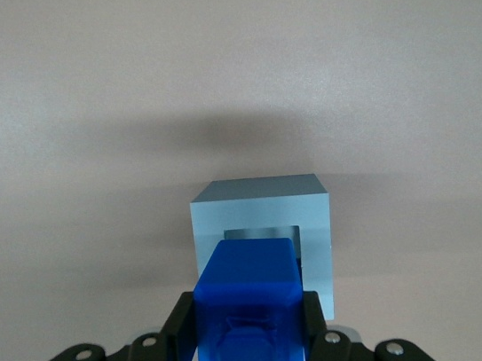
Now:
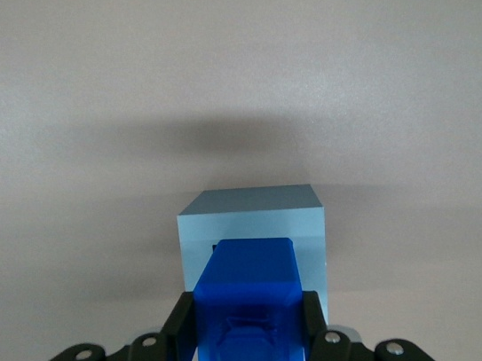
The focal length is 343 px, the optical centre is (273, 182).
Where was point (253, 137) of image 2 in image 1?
[259, 129]
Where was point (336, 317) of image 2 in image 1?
[341, 302]
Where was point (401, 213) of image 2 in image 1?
[402, 200]
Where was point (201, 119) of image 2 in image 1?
[209, 112]
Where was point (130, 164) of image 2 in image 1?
[142, 156]
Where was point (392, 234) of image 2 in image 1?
[393, 221]
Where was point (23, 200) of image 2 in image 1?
[39, 192]
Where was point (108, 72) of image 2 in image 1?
[119, 68]
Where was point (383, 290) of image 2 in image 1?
[384, 274]
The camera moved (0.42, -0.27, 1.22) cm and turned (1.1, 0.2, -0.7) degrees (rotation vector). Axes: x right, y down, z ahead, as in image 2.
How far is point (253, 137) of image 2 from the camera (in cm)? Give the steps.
In image 1: (259, 129)
Lens distortion: small
Without the rotation = (259, 129) rotated by (-1.1, -0.2, 0.7) degrees = (258, 136)
Disparity in x = 258 - 253 = 5 px, too small to triangulate
Estimated depth: about 28.0 cm
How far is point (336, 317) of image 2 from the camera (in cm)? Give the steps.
In image 1: (341, 302)
Lens distortion: small
Without the rotation = (341, 302) rotated by (-1.1, -0.2, 0.7) degrees = (339, 310)
Disparity in y = 310 - 317 = -7 px, too small to triangulate
Estimated depth: about 30.1 cm
